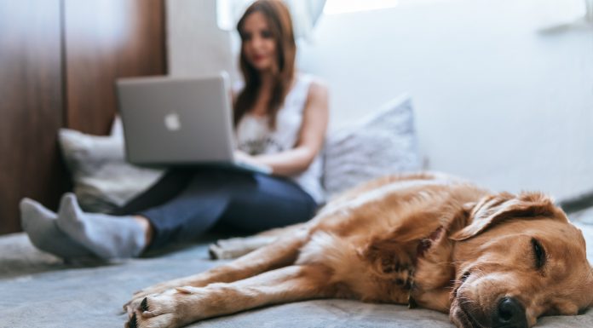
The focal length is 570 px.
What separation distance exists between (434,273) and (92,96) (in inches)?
100

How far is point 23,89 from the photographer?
2807 mm

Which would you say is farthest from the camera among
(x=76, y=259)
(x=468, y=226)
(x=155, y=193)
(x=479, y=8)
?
(x=479, y=8)

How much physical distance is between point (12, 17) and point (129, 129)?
3.10ft

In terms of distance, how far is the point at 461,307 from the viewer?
116 centimetres

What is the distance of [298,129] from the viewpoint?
285 centimetres

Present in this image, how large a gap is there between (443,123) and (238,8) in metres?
1.62

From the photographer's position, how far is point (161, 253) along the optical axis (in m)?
2.20

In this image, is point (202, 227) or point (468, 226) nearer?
point (468, 226)

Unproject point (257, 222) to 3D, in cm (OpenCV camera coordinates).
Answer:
(-17, 25, 245)

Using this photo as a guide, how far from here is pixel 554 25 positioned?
97.3 inches

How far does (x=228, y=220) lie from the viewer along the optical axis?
2453mm

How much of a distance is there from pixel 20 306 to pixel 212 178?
1070mm

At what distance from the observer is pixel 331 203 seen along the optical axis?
2293 mm

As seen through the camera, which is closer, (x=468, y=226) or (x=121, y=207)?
(x=468, y=226)

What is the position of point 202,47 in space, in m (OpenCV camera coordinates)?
(-0.63, -0.78, 3.79)

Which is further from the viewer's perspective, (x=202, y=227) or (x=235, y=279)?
(x=202, y=227)

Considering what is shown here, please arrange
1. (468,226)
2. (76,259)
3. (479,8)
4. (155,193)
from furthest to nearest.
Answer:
(479,8)
(155,193)
(76,259)
(468,226)

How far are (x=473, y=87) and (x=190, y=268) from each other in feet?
5.61

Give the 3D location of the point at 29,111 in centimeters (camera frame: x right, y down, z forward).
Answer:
(-134, -26, 284)

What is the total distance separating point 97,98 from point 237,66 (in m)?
0.84

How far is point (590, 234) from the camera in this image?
1648 mm

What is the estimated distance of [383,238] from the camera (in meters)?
1.41
